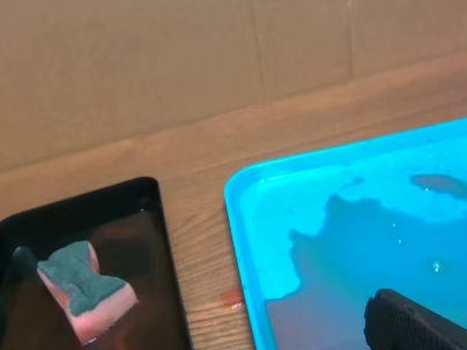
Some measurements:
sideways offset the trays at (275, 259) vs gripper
0.08 m right, roughly.
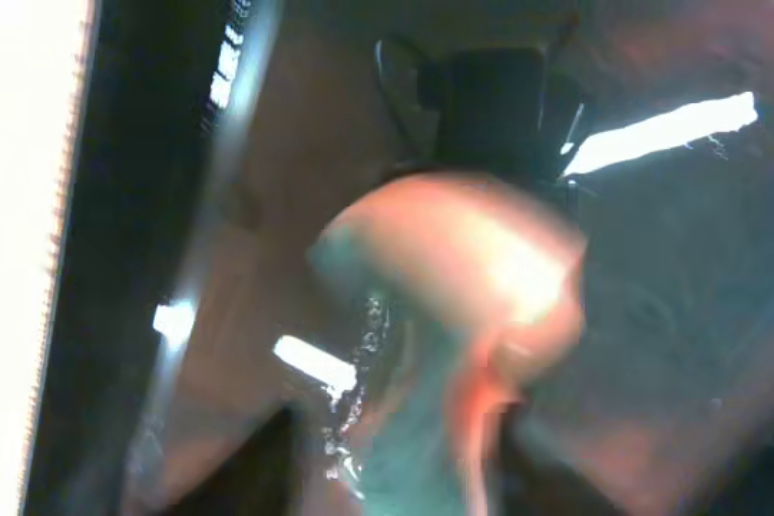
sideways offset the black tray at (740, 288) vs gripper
0.09 m right, roughly.
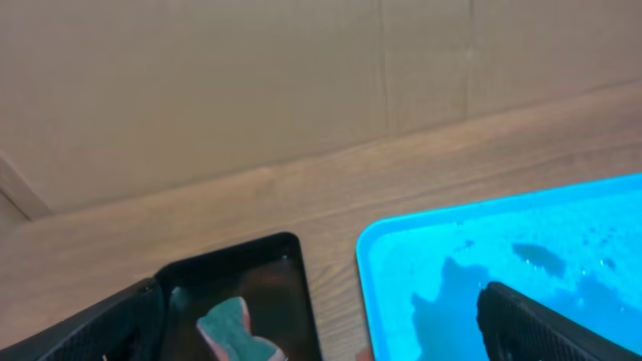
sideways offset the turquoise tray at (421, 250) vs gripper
0.12 m right, roughly.
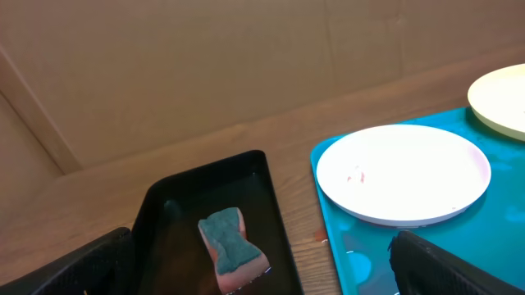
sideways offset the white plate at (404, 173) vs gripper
0.18 m right, roughly.
